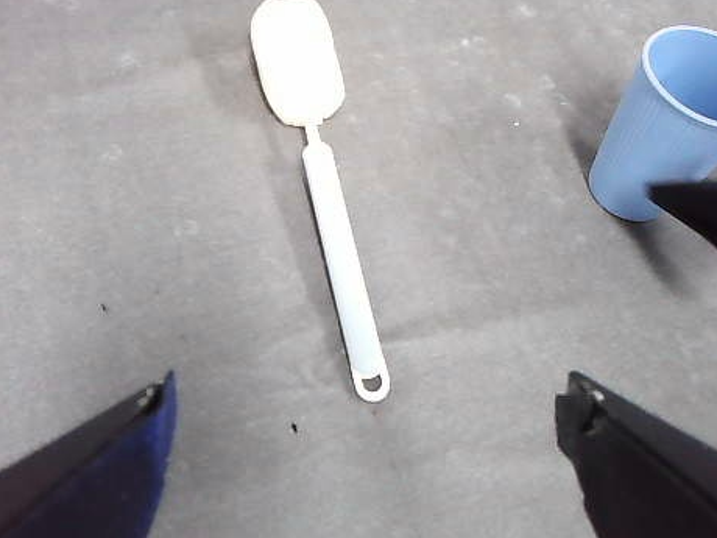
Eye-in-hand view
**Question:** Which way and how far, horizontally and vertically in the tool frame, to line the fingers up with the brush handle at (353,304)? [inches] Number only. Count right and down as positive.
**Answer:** -0.4, 3.6

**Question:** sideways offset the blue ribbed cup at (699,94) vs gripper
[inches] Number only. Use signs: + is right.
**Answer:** 8.0

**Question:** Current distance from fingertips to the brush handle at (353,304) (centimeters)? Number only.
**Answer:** 26.2

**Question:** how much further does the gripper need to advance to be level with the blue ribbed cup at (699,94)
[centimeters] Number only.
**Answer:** 33.4

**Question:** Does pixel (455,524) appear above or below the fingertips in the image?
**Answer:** below

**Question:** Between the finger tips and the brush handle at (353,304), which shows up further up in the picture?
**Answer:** the brush handle at (353,304)

